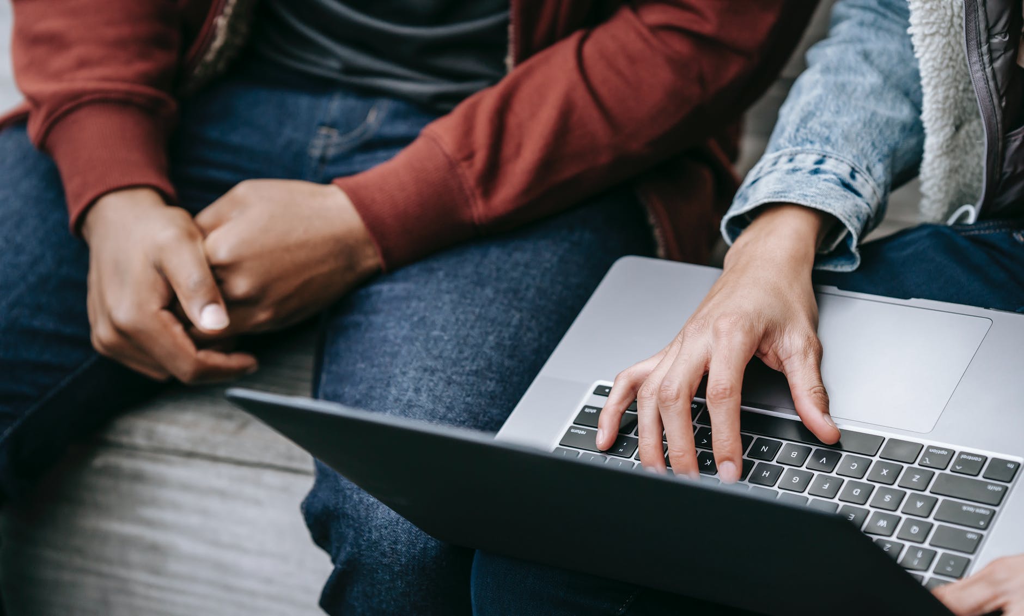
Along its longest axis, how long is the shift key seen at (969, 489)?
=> Around 41 millimeters.
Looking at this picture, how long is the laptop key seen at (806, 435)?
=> Around 88 millimeters.
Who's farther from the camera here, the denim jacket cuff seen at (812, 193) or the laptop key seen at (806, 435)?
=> The denim jacket cuff.
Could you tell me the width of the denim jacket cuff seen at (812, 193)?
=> Around 97 millimeters.
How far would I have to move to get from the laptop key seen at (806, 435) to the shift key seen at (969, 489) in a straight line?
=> Around 96 millimeters.
